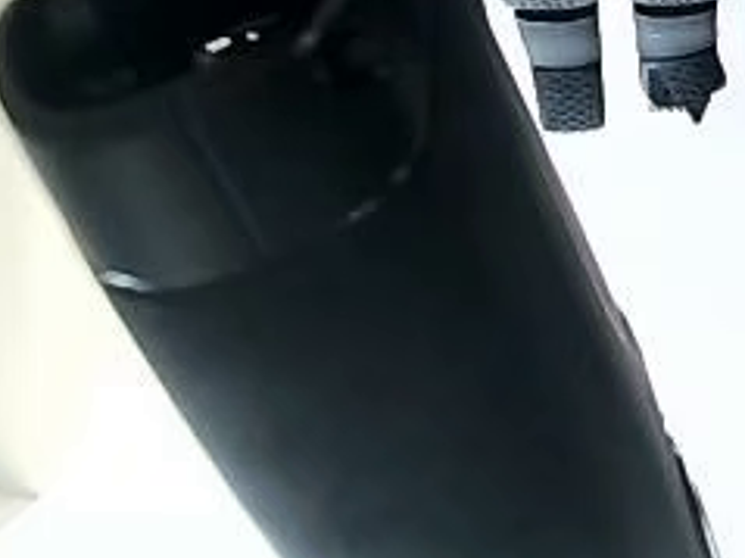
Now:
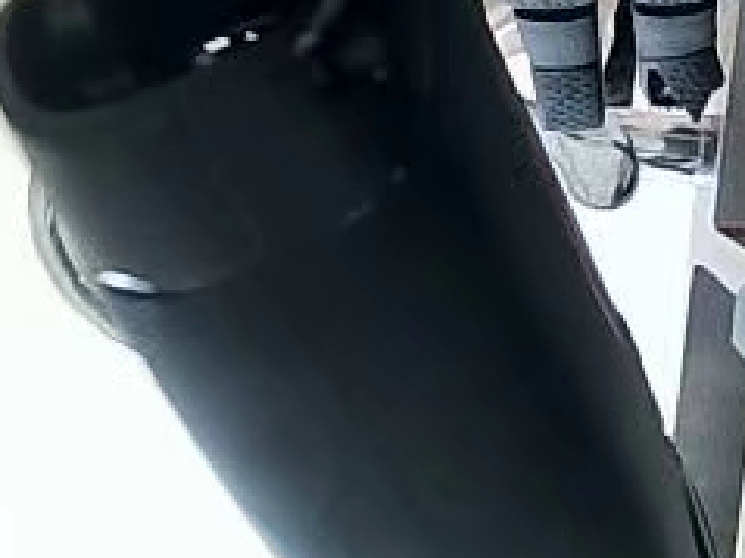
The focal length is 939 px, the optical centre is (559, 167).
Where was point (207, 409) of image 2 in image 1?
on the gripper
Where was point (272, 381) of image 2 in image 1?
on the gripper
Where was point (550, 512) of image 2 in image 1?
on the gripper
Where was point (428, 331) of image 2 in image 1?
on the gripper
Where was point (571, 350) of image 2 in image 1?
on the gripper
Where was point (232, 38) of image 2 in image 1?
on the gripper
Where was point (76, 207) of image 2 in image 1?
on the gripper
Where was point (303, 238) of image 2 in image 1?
on the gripper
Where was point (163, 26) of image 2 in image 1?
on the gripper
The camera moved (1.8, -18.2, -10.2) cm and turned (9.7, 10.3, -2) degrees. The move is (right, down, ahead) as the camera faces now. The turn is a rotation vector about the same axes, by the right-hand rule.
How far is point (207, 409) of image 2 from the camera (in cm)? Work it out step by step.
Same point in image 1: it moves with the camera, so can't triangulate
Depth ≈ 6.9 cm
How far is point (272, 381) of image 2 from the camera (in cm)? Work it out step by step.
Same point in image 1: it moves with the camera, so can't triangulate
Depth ≈ 6.7 cm
